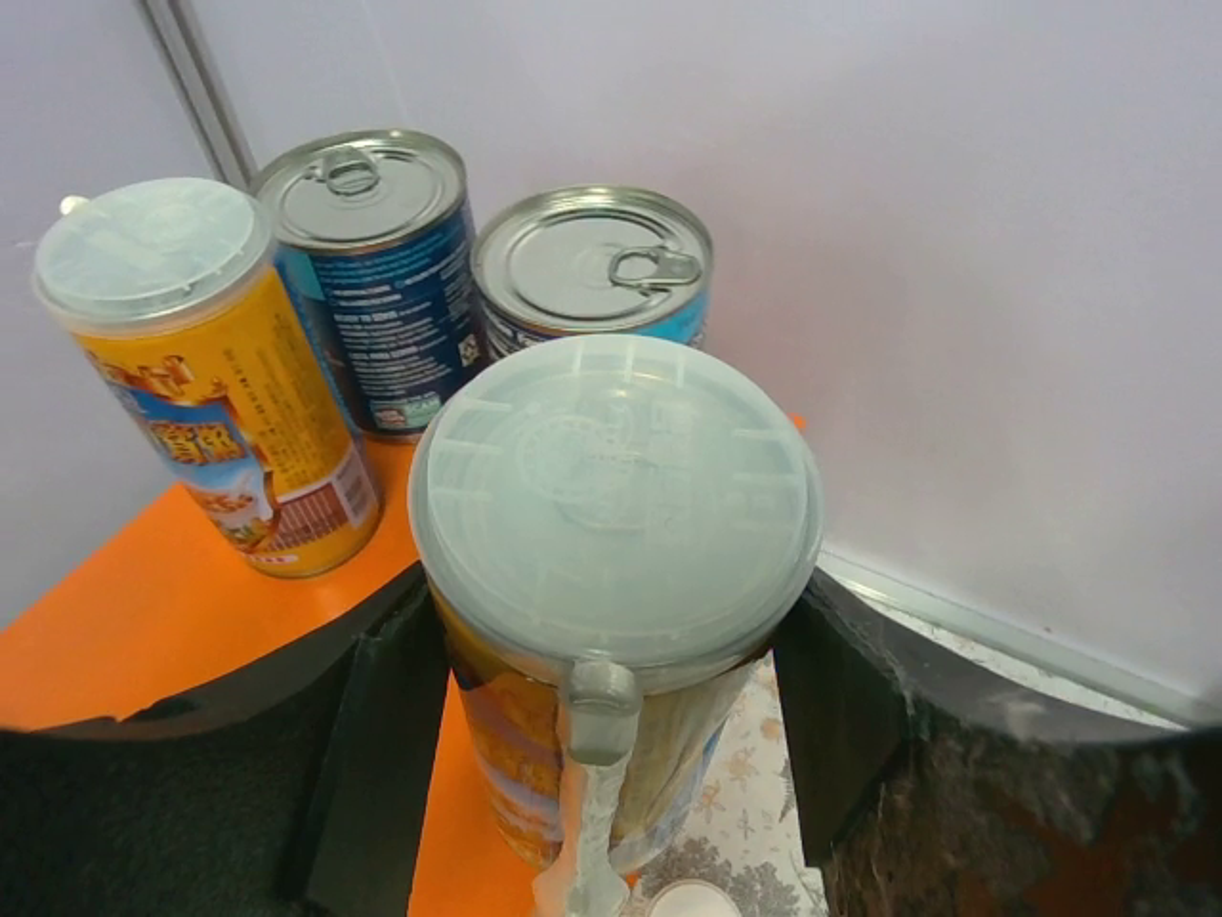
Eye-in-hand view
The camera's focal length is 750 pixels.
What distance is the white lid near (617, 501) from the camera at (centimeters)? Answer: Close to 10.9 cm.
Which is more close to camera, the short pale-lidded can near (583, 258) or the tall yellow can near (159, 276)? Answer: Going with the tall yellow can.
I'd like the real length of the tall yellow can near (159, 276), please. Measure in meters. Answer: Roughly 0.149 m at its longest.
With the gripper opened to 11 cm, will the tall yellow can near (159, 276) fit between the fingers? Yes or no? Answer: Yes
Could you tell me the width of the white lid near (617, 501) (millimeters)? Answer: 60 mm or so.
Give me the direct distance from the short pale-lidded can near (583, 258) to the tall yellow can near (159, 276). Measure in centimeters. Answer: 12.9 cm
